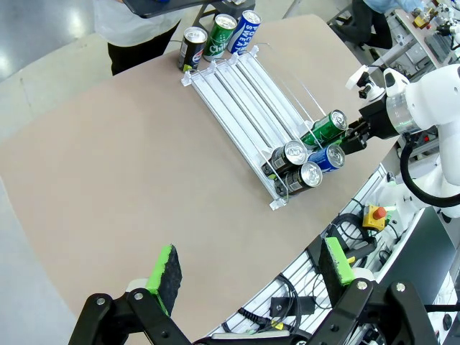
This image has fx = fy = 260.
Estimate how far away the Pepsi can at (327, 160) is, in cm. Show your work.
Actual size ≈ 4.8 cm
Opposite edges: (322, 149), (332, 170)
Size in pixels = √((332 - 322)² + (170 - 149)²) = 23 px
Distance from the camera = focal length · actual size / size in pixels = 260 · 4.8 / 23 = 54.3 cm
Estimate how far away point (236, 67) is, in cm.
65.8
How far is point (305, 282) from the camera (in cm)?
72.7
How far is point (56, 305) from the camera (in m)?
0.995
